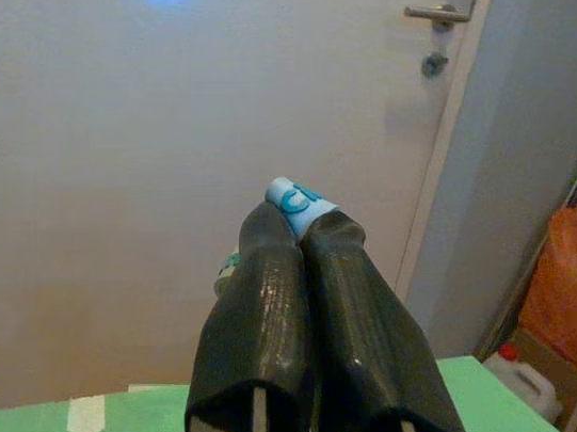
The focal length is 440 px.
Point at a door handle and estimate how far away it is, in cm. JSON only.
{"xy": [445, 15], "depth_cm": 79.7}
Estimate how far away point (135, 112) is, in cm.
74.2
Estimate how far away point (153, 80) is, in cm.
73.0
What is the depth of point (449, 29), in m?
0.835
